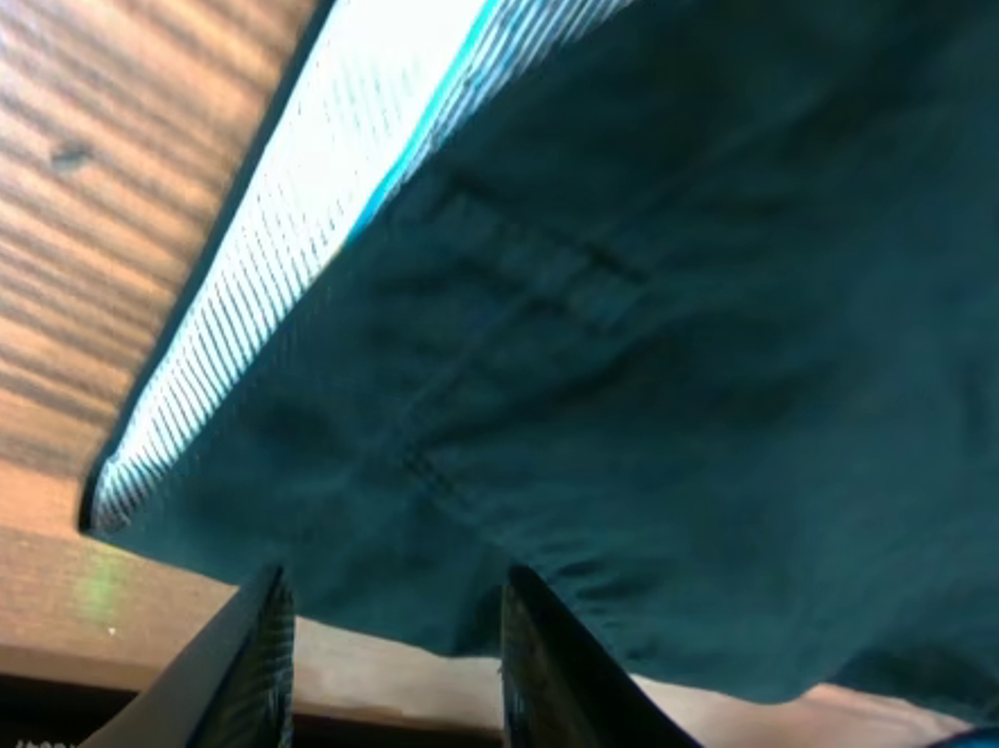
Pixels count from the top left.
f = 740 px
**Question:** What's the forward offset of the black cloth at (697, 364) from the fingertips along the tool axis?
**Answer:** About 0.085 m

**Question:** Is it a move to the right to line the TCP up with the black cloth at (697, 364)? Return a boolean.
**Answer:** True

